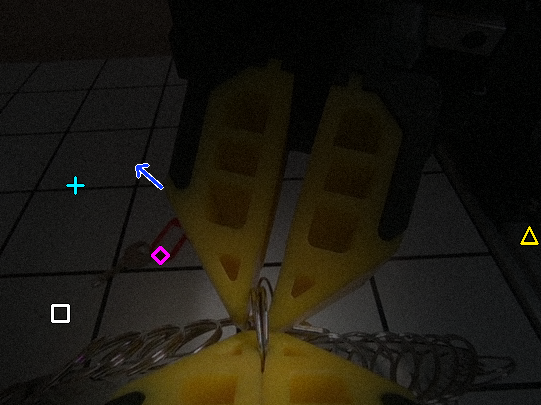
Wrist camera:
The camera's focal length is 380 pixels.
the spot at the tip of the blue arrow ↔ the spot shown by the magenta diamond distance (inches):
5.0
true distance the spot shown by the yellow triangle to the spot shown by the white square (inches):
14.7
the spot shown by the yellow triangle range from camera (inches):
12.6
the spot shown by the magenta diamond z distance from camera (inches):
12.0
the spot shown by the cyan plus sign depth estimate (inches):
14.6
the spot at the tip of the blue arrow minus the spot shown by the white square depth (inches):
4.7
